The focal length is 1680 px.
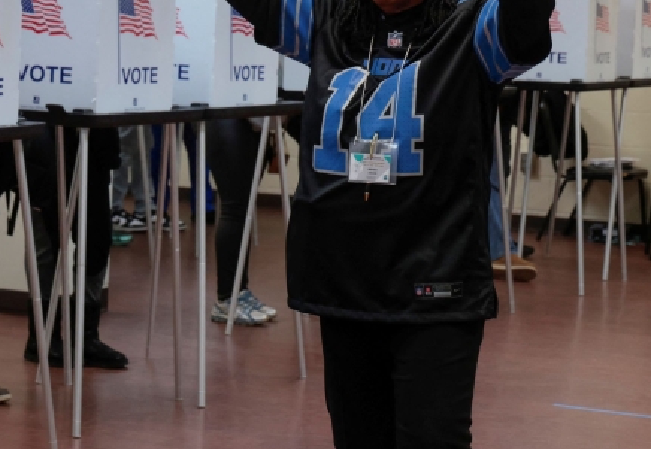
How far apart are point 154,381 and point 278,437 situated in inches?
31.8

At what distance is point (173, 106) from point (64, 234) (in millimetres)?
595

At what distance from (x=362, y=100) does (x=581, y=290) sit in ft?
16.1

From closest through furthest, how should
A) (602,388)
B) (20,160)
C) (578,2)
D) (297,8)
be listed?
(297,8) < (20,160) < (602,388) < (578,2)

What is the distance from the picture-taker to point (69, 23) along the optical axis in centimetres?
468

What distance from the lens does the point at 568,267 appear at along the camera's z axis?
8620 millimetres

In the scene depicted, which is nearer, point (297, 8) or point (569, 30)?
point (297, 8)

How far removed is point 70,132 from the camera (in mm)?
5375

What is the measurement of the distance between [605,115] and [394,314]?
720cm

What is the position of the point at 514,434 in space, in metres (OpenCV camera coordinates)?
(0.57, 0.63, 5.10)

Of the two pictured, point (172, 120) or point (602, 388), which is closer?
point (172, 120)

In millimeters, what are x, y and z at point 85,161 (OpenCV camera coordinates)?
(-689, -181, 4793)

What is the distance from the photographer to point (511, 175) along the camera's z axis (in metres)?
8.11

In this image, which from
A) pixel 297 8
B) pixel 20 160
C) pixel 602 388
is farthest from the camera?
pixel 602 388

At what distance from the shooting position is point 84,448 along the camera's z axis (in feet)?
15.4

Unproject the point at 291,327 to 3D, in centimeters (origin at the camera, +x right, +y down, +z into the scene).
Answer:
(-14, 41, 672)

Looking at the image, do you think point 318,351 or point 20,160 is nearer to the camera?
point 20,160

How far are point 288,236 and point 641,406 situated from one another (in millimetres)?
2752

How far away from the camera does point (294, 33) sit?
10.3 feet

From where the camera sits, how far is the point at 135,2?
4.77 meters

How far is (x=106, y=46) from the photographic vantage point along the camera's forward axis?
4669mm

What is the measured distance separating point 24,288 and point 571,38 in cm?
278

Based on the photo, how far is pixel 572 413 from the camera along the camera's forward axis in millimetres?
5426
